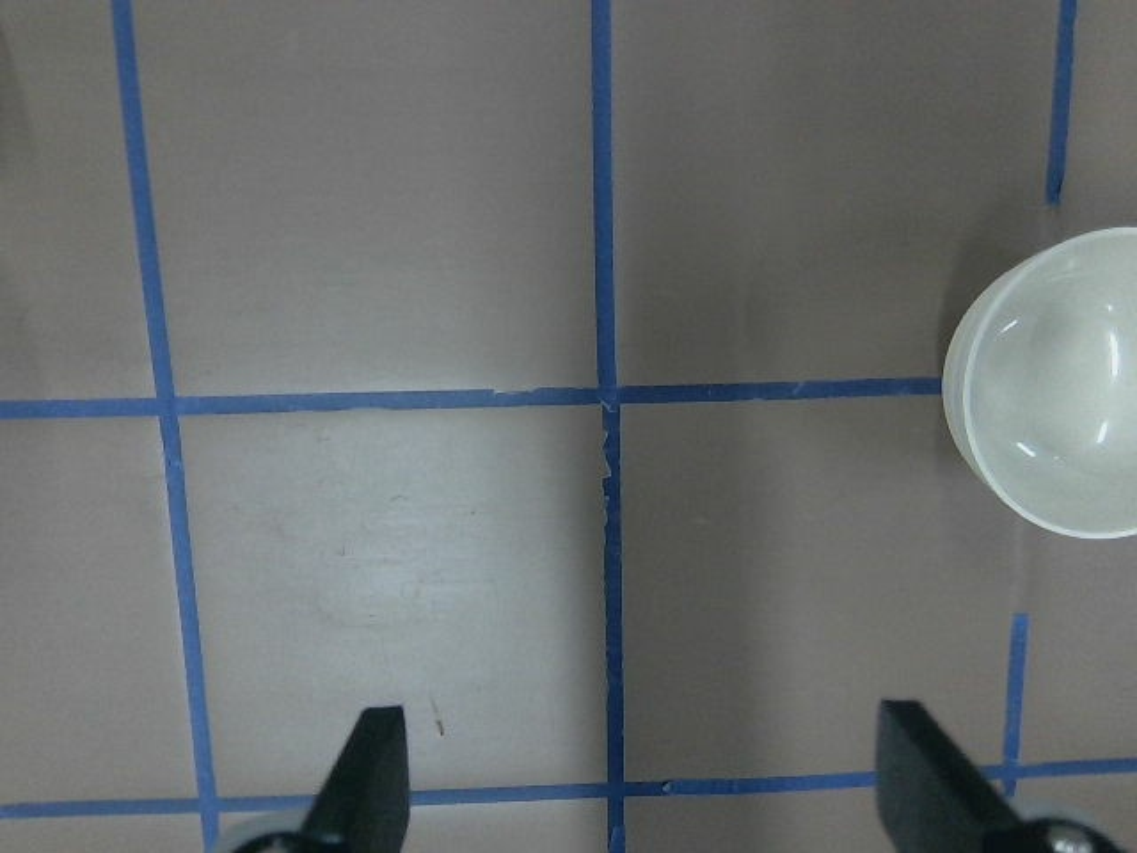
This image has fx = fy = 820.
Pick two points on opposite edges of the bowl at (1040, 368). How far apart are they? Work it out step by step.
Actual size ≈ 13.1 cm
Edges: (1040, 253), (1040, 525)
Apparent size = 525 - 253 = 272 px
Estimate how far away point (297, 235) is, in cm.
43.5
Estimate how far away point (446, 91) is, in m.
0.426
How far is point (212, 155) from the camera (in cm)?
42.6
